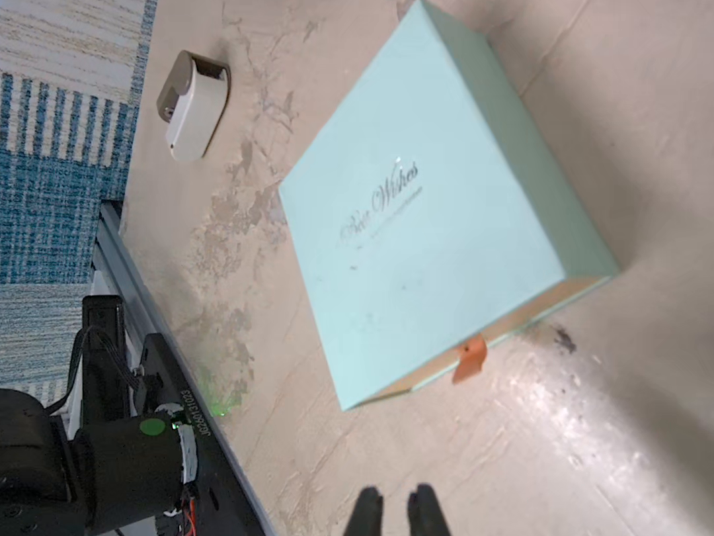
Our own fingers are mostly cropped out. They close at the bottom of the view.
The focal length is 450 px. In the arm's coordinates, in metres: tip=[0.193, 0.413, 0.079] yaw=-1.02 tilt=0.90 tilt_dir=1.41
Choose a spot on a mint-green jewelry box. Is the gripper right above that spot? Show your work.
Mint-green jewelry box: pixel (447, 241)
Where the gripper would land: (536, 446)
Error right in the picture ≈ -0.006 m
Error up in the picture ≈ 0.059 m
Picture right, in the arm's axes = (cos(yaw), sin(yaw)) = (cos(-1.02), sin(-1.02)) = (0.523, -0.852)
Picture up, in the arm's axes = (-sin(yaw), cos(yaw)) = (0.852, 0.523)
Move = error right × picture right + error up × picture up = -0.006 × (0.523, -0.852) + 0.059 × (0.852, 0.523) = (0.047, 0.036) m
New position = tip + move = (0.193, 0.413) + (0.047, 0.036) = (0.240, 0.449) m
Length of the move = √(0.047² + 0.036²) = 0.059 m
Lined up (within 0.02 m)? 0.059 ≥ 0.02, so no
